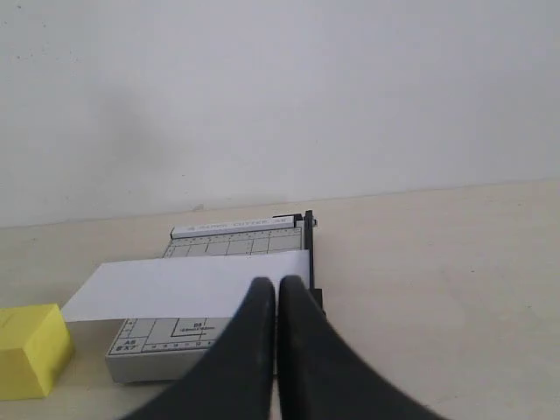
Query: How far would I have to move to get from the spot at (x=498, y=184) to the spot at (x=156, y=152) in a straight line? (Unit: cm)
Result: 54.2 centimeters
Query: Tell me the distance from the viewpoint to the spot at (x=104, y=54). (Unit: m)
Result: 0.639 meters
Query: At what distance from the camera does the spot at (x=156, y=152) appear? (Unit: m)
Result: 0.701 meters
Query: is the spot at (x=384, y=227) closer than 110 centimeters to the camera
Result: yes
